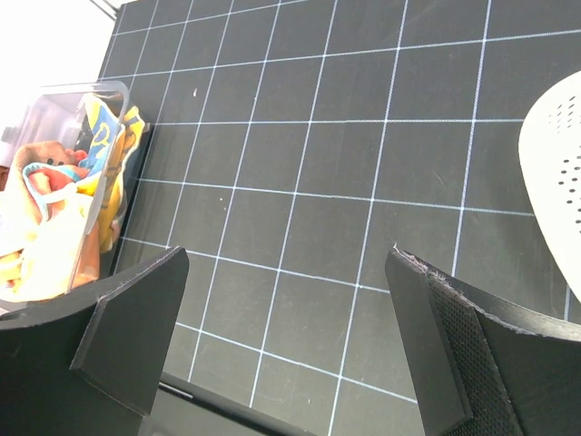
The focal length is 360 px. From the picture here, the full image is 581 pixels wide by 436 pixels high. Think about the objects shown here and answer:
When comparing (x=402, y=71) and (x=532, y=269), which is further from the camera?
(x=402, y=71)

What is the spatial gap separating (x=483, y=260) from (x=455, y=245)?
32 millimetres

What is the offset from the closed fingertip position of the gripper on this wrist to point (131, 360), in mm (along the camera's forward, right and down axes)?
(-49, -43, 23)

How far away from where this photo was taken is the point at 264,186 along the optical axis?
0.522 meters

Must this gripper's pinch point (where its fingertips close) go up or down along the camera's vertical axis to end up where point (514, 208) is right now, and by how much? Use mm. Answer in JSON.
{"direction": "up", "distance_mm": 28}

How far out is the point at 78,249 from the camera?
21.13 inches

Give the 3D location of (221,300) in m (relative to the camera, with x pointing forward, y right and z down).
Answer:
(0.509, -0.101, 0.118)

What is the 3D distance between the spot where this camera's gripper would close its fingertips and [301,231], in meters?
0.331

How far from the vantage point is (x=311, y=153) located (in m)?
0.501

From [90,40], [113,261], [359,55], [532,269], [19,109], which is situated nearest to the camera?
[532,269]

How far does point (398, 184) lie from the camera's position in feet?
1.442

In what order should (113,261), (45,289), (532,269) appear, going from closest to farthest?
1. (532,269)
2. (45,289)
3. (113,261)

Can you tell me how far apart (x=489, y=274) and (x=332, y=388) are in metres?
0.219

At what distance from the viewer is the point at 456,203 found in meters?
0.406

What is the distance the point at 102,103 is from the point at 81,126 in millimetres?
149

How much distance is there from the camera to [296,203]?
1.618ft

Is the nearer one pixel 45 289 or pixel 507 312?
pixel 507 312

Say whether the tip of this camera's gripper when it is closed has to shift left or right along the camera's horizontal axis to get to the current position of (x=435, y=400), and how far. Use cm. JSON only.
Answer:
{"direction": "right", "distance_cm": 4.5}

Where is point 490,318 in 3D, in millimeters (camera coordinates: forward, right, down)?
(77, 44, 22)

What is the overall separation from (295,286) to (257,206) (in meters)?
0.131

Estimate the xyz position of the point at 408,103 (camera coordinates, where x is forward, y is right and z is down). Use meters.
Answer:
(0.459, 0.150, -0.148)

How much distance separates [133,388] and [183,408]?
0.458 meters

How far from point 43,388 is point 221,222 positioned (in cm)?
47.7

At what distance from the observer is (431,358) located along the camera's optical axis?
106 millimetres

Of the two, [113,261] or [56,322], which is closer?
[56,322]

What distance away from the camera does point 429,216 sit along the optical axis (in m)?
0.414

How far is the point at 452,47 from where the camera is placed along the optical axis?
0.450 meters
